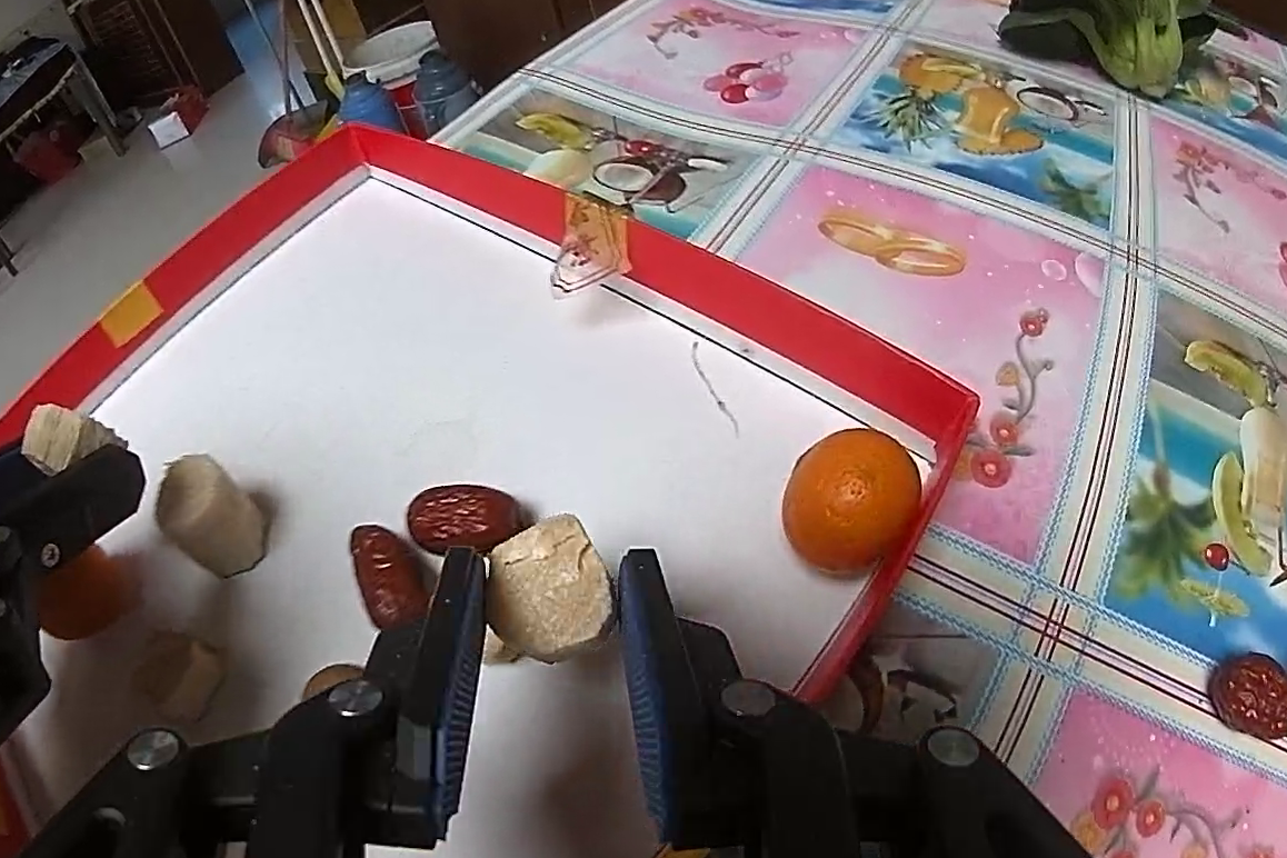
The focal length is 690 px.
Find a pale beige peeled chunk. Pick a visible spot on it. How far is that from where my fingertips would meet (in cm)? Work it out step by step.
Where the fingertips would meet: pixel (556, 579), depth ≈ 12.9 cm
Pale beige peeled chunk: pixel (550, 599), depth ≈ 11.6 cm
Ahead = object depth - fingertip depth = 11.6 - 12.9 = -1.3 cm
Right of the fingertips ≈ -0.1 cm
Down from the fingertips ≈ 0.0 cm
Distance = √(ahead² + right² + down²) = √((-1.3)² + (-0.1)² + 0.0²) = 1.3 cm
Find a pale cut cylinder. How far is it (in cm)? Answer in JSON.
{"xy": [211, 514], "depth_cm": 15.4}
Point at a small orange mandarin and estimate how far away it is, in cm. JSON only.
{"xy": [87, 592], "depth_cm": 15.3}
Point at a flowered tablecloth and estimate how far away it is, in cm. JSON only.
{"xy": [948, 173], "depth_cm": 22.1}
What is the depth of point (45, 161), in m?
2.893
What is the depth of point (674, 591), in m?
0.148
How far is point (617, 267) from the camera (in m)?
0.187
